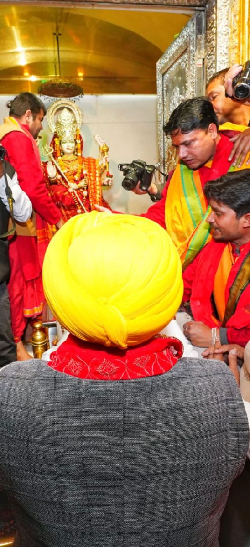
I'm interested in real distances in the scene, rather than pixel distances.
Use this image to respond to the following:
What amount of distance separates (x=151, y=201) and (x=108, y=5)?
262cm

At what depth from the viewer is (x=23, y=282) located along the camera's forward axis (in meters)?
2.53

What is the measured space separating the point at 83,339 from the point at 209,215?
1.22 metres

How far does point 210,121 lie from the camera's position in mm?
1915

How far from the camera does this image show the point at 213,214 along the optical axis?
1.67 m

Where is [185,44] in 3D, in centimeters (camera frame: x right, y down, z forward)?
(49, -186, 322)

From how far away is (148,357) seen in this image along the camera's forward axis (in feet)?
2.05

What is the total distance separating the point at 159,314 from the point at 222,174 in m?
1.52

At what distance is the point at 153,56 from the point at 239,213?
13.0 ft

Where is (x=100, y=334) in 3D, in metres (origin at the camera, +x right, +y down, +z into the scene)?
(-0.04, 0.09, 0.58)

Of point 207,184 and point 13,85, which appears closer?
point 207,184

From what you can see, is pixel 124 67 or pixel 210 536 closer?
pixel 210 536

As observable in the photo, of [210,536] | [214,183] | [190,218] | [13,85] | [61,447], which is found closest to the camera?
[61,447]

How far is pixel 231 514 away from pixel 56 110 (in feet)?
14.1

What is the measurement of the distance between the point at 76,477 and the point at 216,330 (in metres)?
1.06

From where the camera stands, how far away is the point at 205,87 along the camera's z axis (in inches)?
123

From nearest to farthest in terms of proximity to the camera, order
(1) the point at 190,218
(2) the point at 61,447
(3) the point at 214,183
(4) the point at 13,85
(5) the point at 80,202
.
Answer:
(2) the point at 61,447
(3) the point at 214,183
(1) the point at 190,218
(5) the point at 80,202
(4) the point at 13,85

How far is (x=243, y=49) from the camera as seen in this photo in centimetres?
269

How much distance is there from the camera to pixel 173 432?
590mm

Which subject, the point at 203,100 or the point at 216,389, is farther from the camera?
the point at 203,100

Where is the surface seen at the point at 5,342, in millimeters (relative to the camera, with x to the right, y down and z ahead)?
(-631, 362, 2088)

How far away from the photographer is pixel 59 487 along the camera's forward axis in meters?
0.60

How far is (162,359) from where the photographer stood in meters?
0.62
